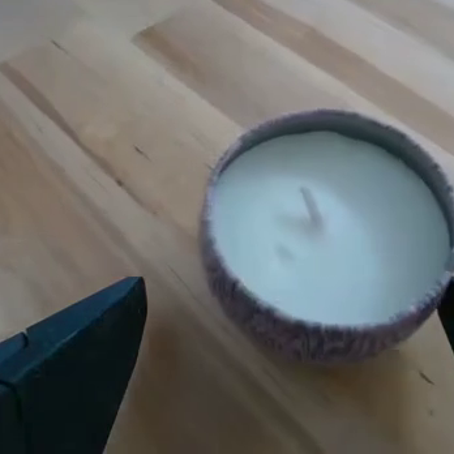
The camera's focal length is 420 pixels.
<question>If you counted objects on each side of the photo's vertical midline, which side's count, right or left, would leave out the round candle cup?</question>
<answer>left</answer>
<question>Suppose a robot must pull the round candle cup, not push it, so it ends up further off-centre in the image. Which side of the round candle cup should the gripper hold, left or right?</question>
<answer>right</answer>
